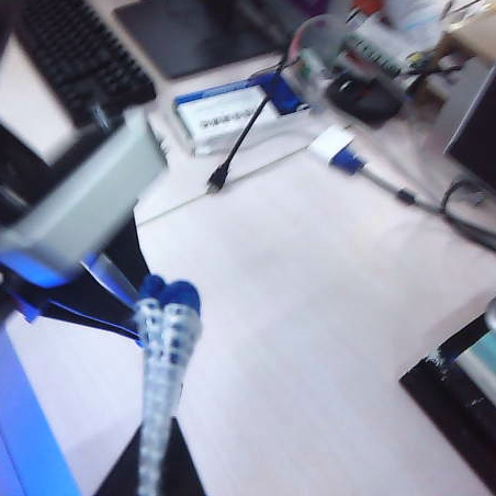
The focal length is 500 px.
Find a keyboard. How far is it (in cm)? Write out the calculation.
Location: (85, 63)
Endpoints: (42, 74), (109, 29)
Apparent size = √((109 − 42)² + (74 − 29)²) = 81 px
Real size ≈ 13.3 cm
Depth = focal length × real size ÷ apparent size = 500 × 13.3 ÷ 81 = 82.1 cm
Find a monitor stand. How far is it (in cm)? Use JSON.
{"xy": [179, 32], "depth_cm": 87.2}
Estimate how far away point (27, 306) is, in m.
0.236
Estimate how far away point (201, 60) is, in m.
0.828
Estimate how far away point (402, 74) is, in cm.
75.1
